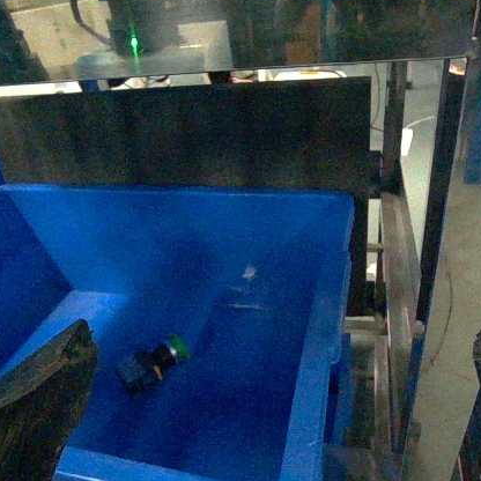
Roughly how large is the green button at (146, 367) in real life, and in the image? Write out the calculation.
Actual span ≈ 7.3 cm
Opposite edges: (122, 381), (184, 346)
Span in the image = √((184 - 122)² + (381 - 346)²) = 71 px
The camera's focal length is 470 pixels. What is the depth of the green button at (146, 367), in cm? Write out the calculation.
Distance from the camera = focal length × actual span / span in the image = 470 × 7.3 / 71 = 48.3 cm
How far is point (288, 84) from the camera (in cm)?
46.2
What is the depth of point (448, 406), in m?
0.293
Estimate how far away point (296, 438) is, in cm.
25.6
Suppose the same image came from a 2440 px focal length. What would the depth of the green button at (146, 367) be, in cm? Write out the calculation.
Distance from the camera = focal length × actual span / span in the image = 2440 × 7.3 / 71 = 250.9 cm
